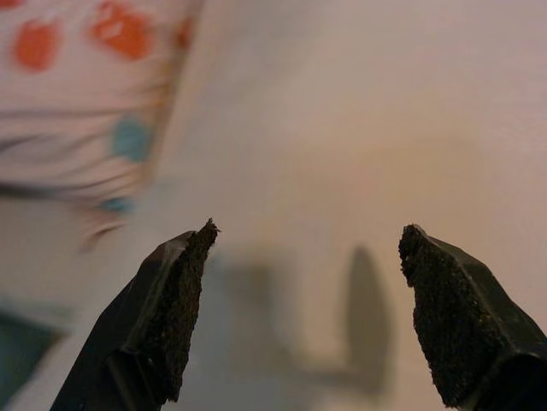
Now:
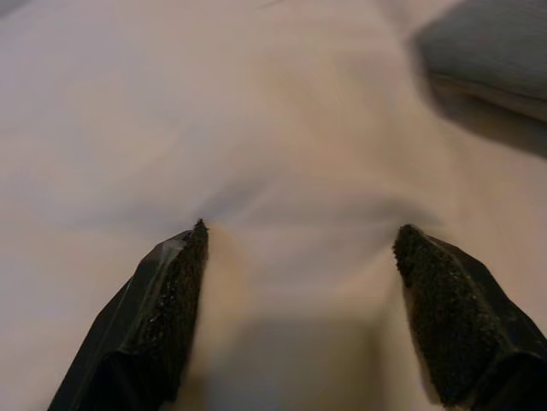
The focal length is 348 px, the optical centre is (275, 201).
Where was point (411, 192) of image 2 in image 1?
out of view
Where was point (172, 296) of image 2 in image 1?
on the gripper
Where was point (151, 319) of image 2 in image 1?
on the gripper
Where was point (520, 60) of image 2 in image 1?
out of view
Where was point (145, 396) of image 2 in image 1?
on the gripper
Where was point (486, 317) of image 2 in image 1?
on the gripper
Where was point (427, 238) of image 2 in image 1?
on the gripper
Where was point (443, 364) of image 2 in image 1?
on the gripper
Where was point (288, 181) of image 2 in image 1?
out of view
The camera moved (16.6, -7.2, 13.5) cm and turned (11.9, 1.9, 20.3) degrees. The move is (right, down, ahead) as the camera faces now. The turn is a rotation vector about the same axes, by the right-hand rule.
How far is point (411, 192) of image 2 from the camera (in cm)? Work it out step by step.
Same point in image 1: out of view, so can't triangulate
Depth by eye ≈ 11.4 cm
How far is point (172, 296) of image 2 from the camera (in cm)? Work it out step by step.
Same point in image 1: it moves with the camera, so can't triangulate
Depth by eye ≈ 7.9 cm
